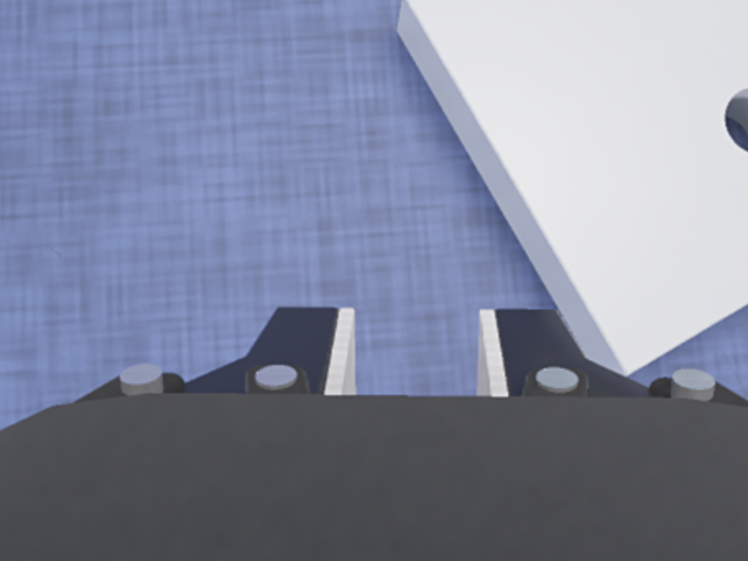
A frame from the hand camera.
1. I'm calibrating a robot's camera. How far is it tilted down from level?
83 degrees
